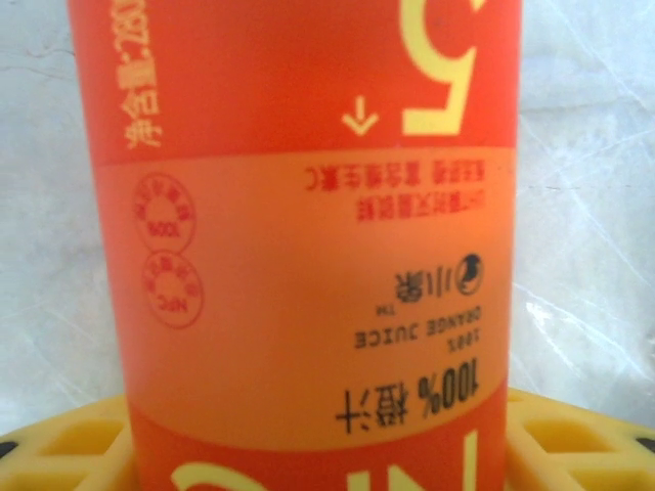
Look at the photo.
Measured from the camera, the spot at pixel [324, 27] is 4.3 cm away.
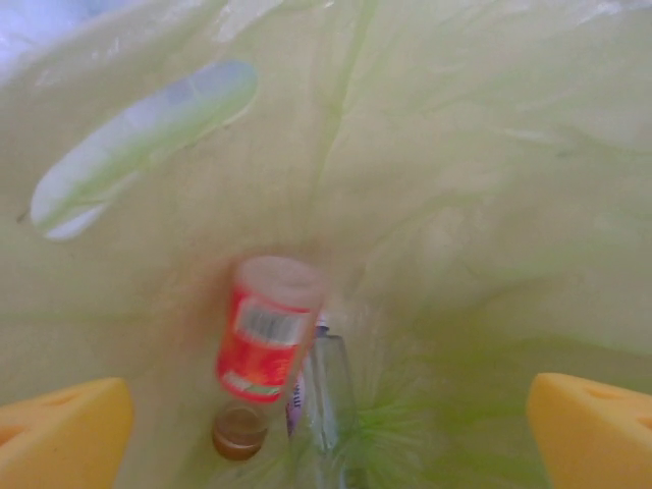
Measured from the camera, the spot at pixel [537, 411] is 9.1 cm away.
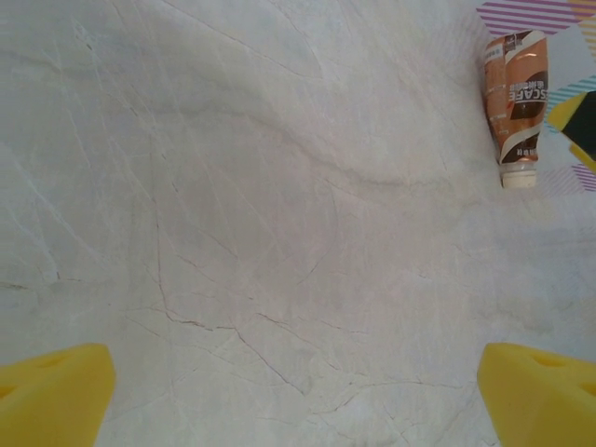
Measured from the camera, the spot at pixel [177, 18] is 19.0 cm away.
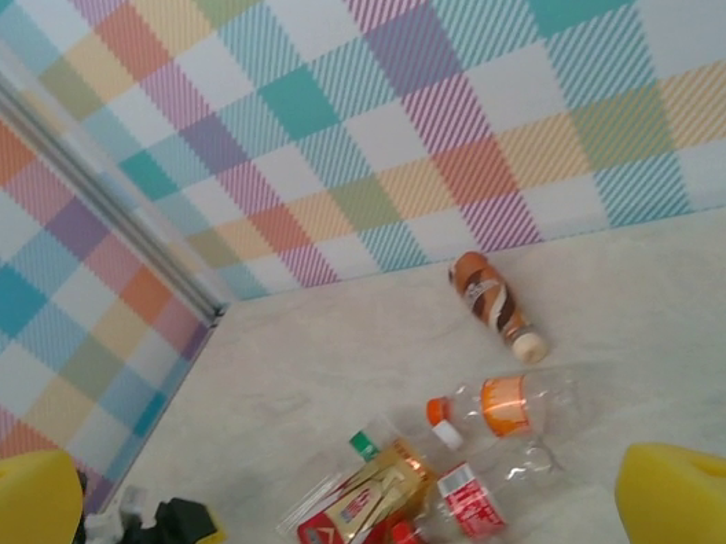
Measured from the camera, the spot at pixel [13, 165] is 85.2 cm away.
